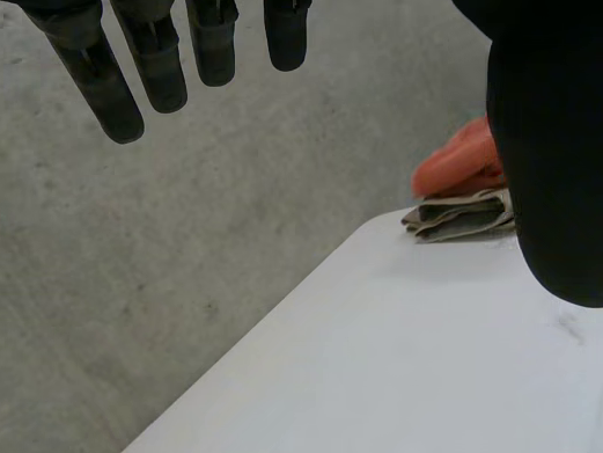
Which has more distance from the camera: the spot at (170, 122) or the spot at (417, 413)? The spot at (170, 122).
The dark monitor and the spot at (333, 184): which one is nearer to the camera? No dark monitor in this image.
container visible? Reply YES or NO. NO.
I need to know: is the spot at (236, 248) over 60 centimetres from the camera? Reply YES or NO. YES.
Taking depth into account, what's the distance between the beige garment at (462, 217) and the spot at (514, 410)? 36.0 centimetres.
